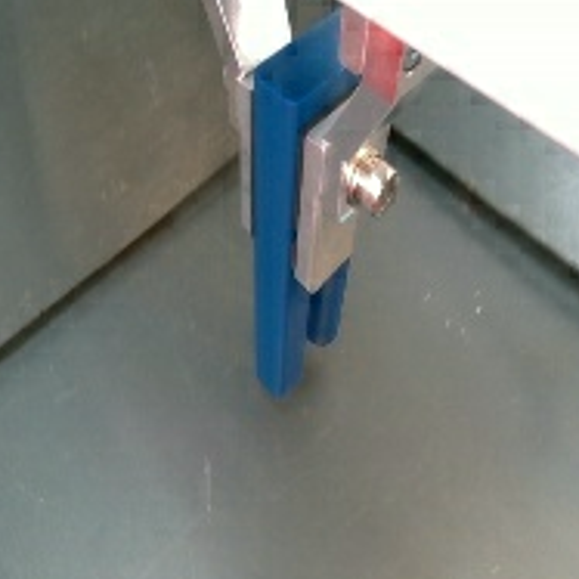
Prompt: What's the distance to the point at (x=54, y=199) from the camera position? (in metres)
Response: 0.208

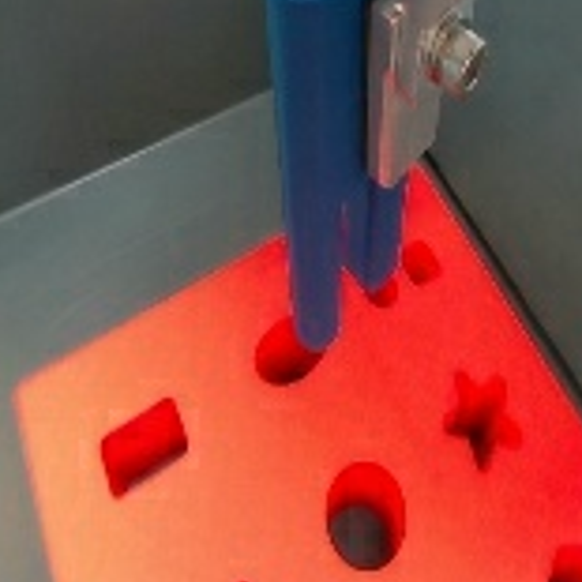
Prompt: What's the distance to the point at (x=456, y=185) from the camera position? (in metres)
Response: 0.385

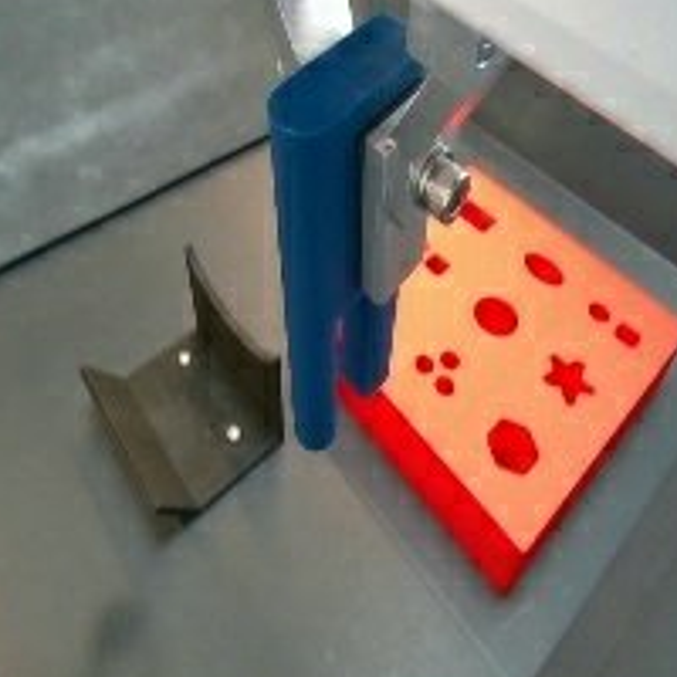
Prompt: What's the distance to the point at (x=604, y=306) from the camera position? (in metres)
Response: 0.437

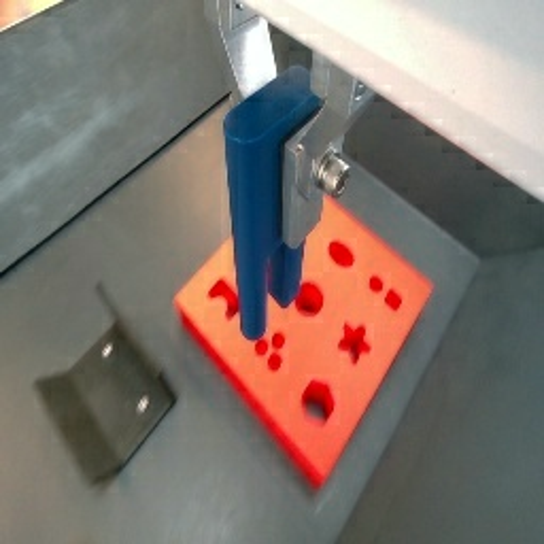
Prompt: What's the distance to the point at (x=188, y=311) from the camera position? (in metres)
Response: 0.396

